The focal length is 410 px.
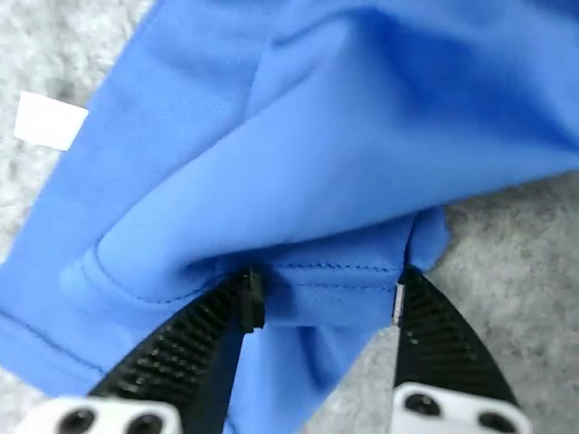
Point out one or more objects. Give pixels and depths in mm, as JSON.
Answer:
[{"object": "blue shirt", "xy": [344, 136], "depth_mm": 107}, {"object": "small white label", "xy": [51, 121], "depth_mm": 136}]

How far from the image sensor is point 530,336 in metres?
0.13

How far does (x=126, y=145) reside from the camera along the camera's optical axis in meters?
0.13

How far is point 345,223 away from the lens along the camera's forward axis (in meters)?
0.11

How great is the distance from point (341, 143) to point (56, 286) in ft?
0.35

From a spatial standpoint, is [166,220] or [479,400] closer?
[479,400]

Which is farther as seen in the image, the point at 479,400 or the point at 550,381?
the point at 550,381

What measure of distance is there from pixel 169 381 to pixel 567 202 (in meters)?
0.12

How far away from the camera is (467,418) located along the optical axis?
7.2cm

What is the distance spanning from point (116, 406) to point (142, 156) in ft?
0.27

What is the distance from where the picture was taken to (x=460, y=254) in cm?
12.8

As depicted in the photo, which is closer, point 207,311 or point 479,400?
point 479,400

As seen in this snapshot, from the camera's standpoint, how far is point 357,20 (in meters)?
0.11

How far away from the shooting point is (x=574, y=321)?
12.6cm

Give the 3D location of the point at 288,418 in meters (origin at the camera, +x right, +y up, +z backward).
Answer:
(0.003, -0.068, -0.136)

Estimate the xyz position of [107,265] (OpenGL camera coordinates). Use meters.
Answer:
(-0.053, -0.016, -0.128)

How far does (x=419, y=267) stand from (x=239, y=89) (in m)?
0.08

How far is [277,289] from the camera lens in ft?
0.41
